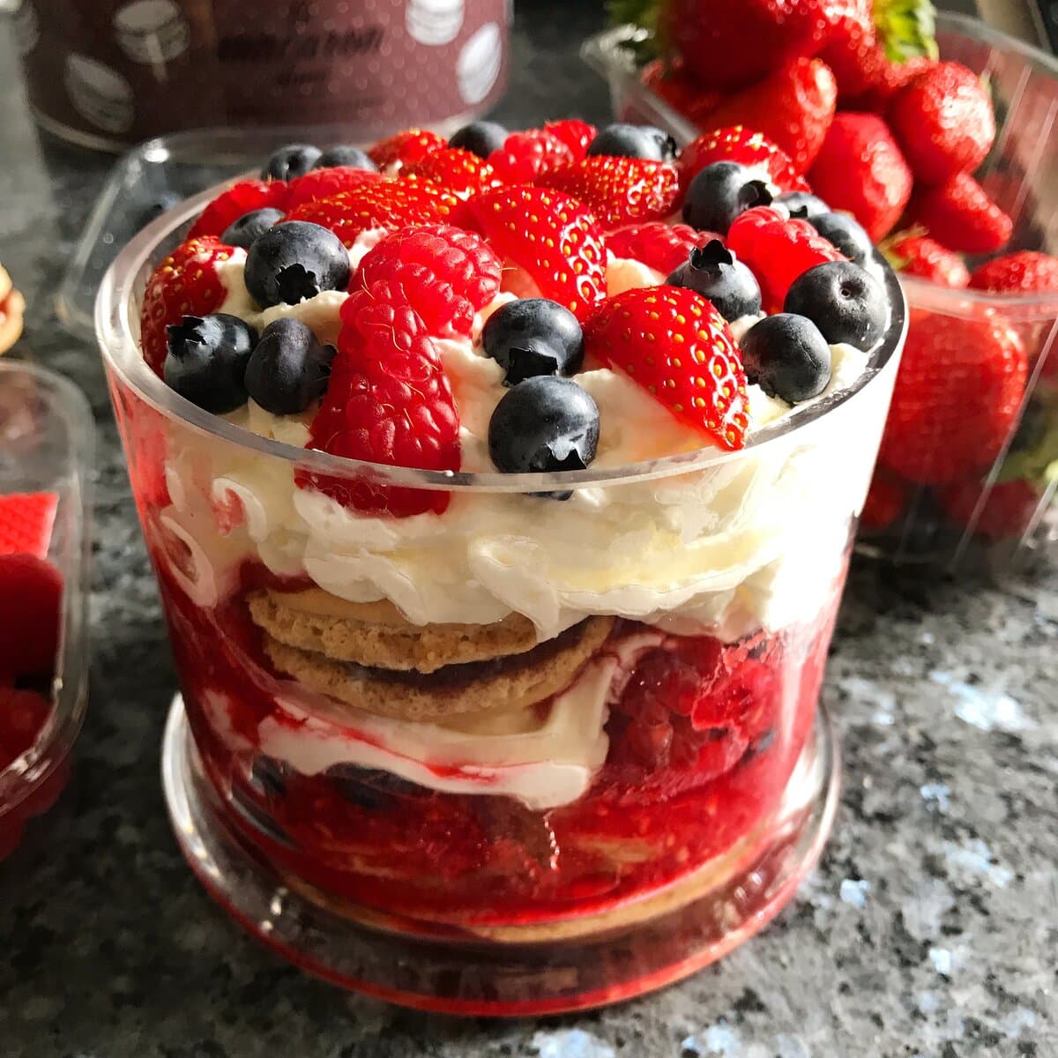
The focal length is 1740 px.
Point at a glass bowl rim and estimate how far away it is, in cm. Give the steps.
Location: (425, 480)
Edges: (101, 353), (857, 397)
Size in the image = √((857 - 101)² + (397 - 353)²) = 757 px
True size ≈ 12.0 cm
Distance = focal length × true size / size in the image = 1740 × 12.0 / 757 = 27.6 cm
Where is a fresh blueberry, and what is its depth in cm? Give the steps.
Location: (544, 428)
Edges: (488, 445), (598, 411)
Size in the image = √((598 - 488)² + (445 - 411)²) = 115 px
True size ≈ 1.7 cm
Distance = focal length × true size / size in the image = 1740 × 1.7 / 115 = 25.7 cm
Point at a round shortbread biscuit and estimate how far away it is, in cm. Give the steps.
Location: (448, 681)
Edges: (276, 667), (599, 645)
Size in the image = √((599 - 276)² + (667 - 645)²) = 324 px
True size ≈ 5.2 cm
Distance = focal length × true size / size in the image = 1740 × 5.2 / 324 = 27.9 cm
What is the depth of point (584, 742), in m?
0.29
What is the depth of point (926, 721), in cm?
37.6
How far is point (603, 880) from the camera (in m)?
0.31
